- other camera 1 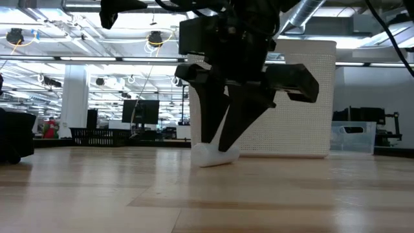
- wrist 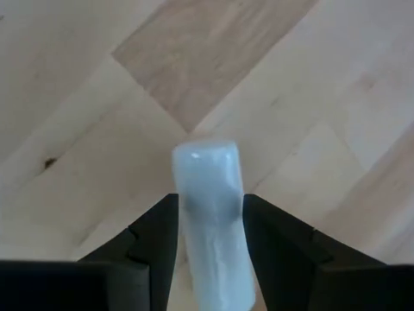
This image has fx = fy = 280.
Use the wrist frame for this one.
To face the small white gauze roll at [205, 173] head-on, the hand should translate 0.1 in to the left and 0.4 in up.
